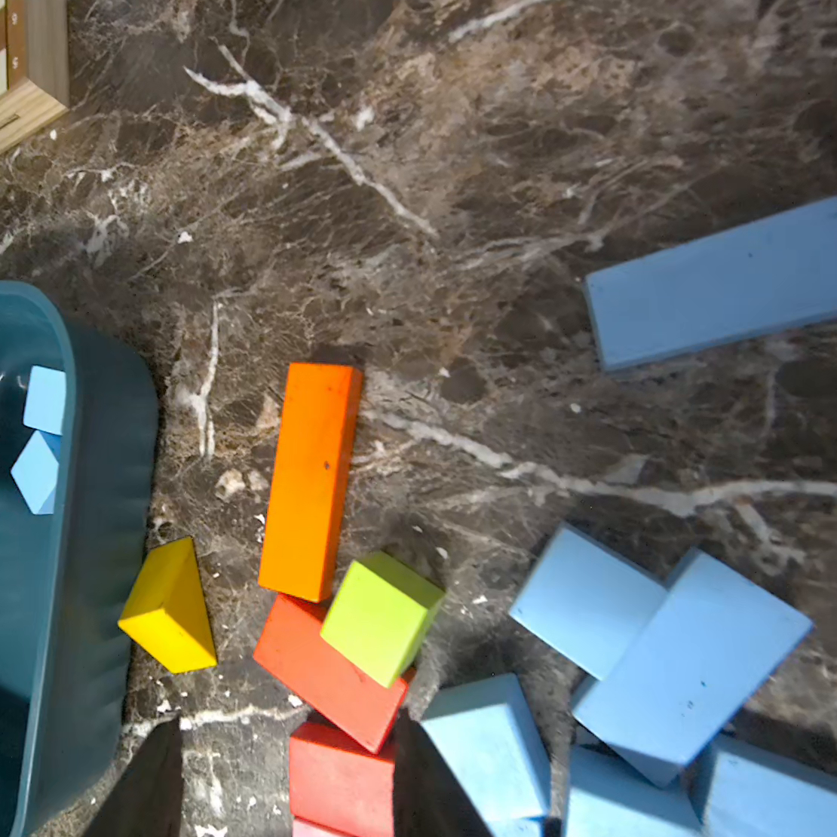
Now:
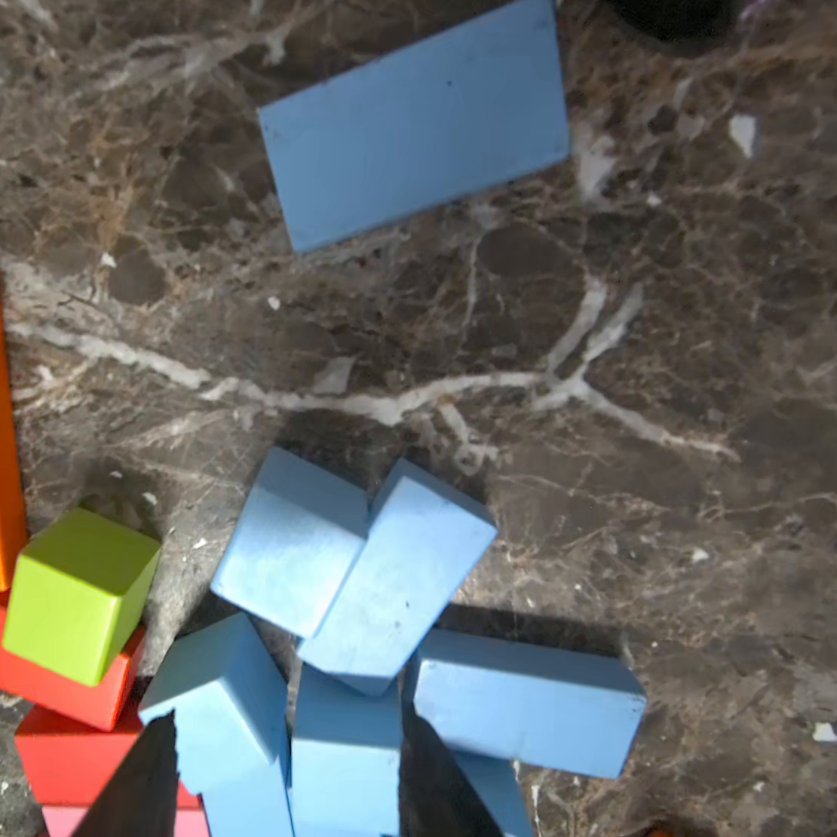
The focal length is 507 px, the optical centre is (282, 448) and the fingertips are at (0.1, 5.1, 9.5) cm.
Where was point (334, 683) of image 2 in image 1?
[612, 759]
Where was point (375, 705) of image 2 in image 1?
[661, 794]
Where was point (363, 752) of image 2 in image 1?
[657, 825]
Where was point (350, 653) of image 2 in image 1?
[633, 727]
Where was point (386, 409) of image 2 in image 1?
[678, 501]
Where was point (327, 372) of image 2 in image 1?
[620, 465]
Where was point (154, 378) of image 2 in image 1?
[464, 457]
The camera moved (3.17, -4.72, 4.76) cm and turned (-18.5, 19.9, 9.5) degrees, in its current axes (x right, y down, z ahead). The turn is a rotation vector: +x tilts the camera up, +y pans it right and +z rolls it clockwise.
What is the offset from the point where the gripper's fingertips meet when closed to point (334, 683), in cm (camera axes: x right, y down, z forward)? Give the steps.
In image 1: (612, 759)
Lens distortion: small
With the camera's turn undone = (612, 759) rotated by (18.5, -19.9, -9.5) degrees = (403, 508)
Parallax in y = 508 - 683 = -175 px
Pixels from centre = 508 - 448 = 60 px
Depth = (focal length × move down - pixels from centre × move ahead) / parallax = (507 × (-4.72) - 60 × 4.76) / (-175) = (-2393.04 - 285.6) / (-175) = -2678.64 / (-175) = 15.3 cm
Right of the camera ≈ 1.6 cm
Down from the camera ≈ 6.6 cm
From the fingertips = (right, down, depth) - fingertips = (1.6, 6.6, 15.3) - (0.1, 5.1, 9.5) = (1.5, 1.5, 5.8) cm
Between the fingers? no
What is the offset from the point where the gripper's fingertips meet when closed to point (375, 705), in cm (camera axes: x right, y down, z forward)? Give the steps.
In image 1: (661, 794)
Lens distortion: small
With the camera's turn undone = (661, 794) rotated by (18.5, -19.9, -9.5) degrees = (434, 522)
Parallax in y = 522 - 705 = -183 px
Pixels from centre = 522 - 448 = 74 px
Depth = (focal length × move down - pixels from centre × move ahead) / parallax = (507 × (-4.72) - 74 × 4.76) / (-183) = (-2393.04 - 352.24) / (-183) = -2745.28 / (-183) = 15.0 cm
Right of the camera ≈ 2.8 cm
Down from the camera ≈ 7.1 cm
From the fingertips = (right, down, depth) - fingertips = (2.8, 7.1, 15.0) - (0.1, 5.1, 9.5) = (2.7, 2.0, 5.5) cm
Between the fingers? no
